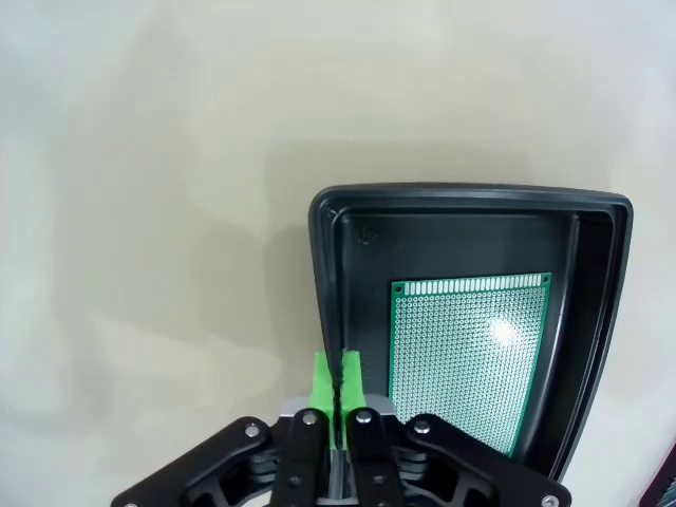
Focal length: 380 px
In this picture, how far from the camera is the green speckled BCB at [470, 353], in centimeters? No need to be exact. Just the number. 17
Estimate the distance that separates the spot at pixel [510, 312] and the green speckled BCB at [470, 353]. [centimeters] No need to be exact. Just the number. 3
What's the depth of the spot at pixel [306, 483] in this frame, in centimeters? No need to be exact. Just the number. 8
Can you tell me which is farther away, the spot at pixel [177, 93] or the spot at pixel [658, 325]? spot at pixel [658, 325]
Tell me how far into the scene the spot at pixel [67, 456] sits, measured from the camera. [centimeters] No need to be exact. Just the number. 18
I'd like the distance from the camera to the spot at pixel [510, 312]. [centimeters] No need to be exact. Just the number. 17
